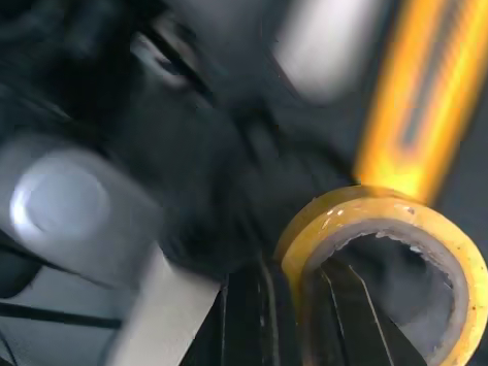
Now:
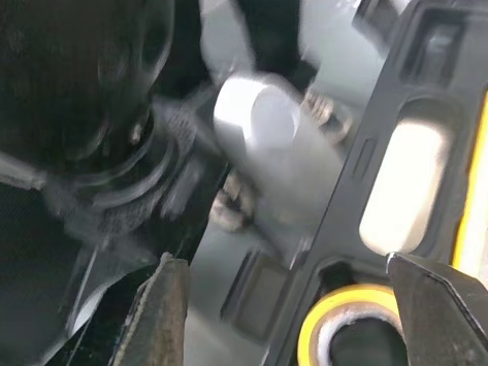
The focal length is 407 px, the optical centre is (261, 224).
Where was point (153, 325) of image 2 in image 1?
on the gripper
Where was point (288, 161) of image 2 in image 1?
[223, 1]
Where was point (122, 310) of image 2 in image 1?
on the gripper
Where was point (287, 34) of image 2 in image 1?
out of view
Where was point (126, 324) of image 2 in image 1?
on the gripper
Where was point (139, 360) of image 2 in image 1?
on the gripper
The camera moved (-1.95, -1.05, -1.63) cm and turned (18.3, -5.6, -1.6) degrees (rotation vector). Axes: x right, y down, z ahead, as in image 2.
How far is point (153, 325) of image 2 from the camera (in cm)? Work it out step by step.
Match in image 1: it moves with the camera, so can't triangulate
Depth by eye: about 6.9 cm
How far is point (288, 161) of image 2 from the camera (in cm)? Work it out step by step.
Match in image 1: (223, 1)
Lens distortion: small
Without the rotation = (223, 1) rotated by (-18.3, 5.6, 1.6) degrees = (269, 149)
Parallax in x = 269 - 288 = -19 px
Pixels from centre = 269 - 261 = 8 px
Depth = (focal length * move right - pixels from centre * move ahead) / parallax = (407 * (-1.95) - 8 * (-1.63)) / (-19) = (-793.65 - (-13.04)) / (-19) = -780.61 / (-19) = 41.1 cm
